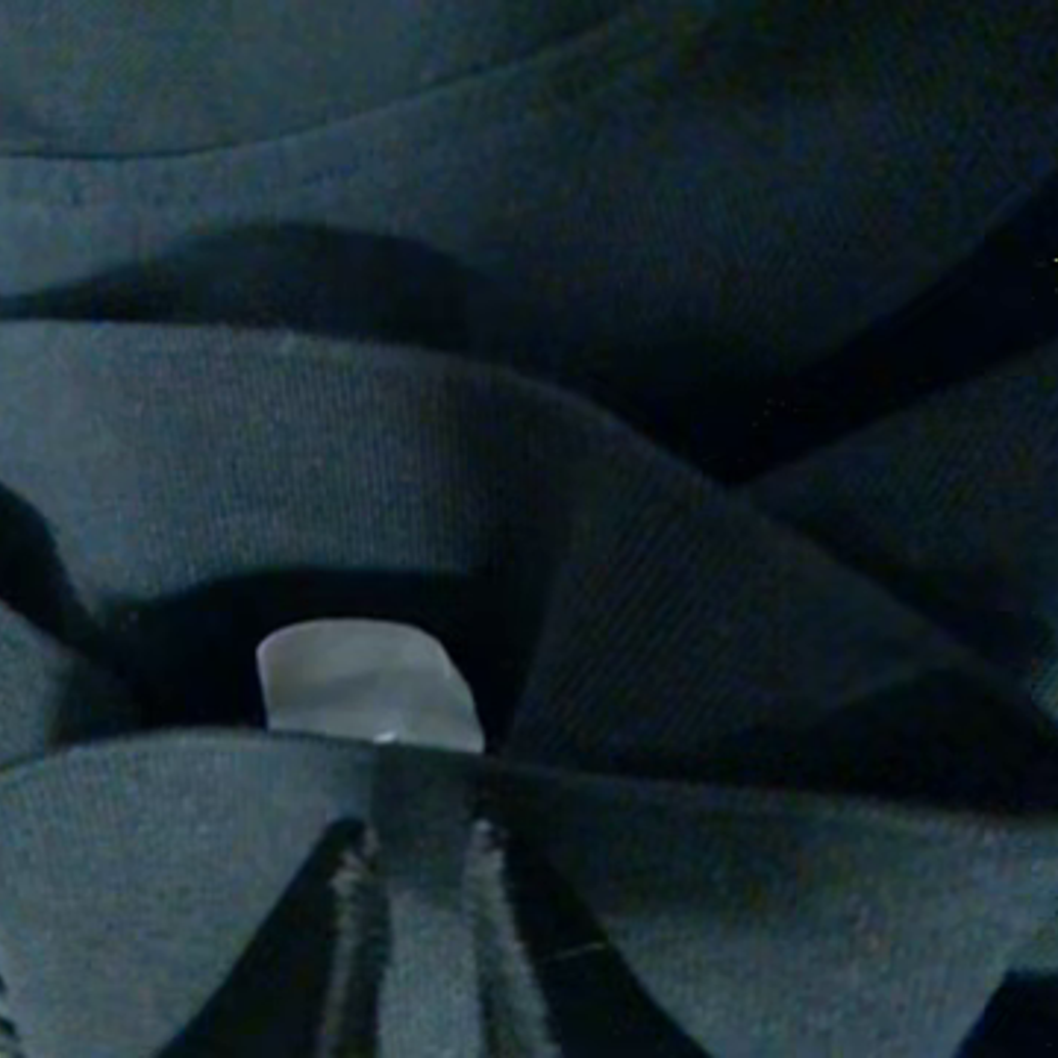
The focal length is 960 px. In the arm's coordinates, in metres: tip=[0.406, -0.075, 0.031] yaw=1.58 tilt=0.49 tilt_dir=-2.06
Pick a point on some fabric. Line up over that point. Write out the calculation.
Fabric: at (351, 310)
Going straight down, the gripper lands at: (415, 866)
Gap right in the picture ≈ -0.026 m
Gap up in the picture ≈ 0.053 m
Picture right, in the arm's axes = (cos(yaw), sin(yaw)) = (cos(1.58), sin(1.58)) = (-0.009, 1.000)
Picture up, in the arm's axes = (-sin(yaw), cos(yaw)) = (-1.000, -0.009)
Move = gap right · picture right + gap up · picture up = -0.026 · (-0.009, 1.000) + 0.053 · (-1.000, -0.009) = (-0.053, -0.026) m
New position = tip + move = (0.406, -0.075) + (-0.053, -0.026) = (0.353, -0.101) m
Distance to move = √((-0.053)² + (-0.026)²) = 0.059 m
Lined up to begin with (within 0.02 m)? 0.059 ≥ 0.02, so no
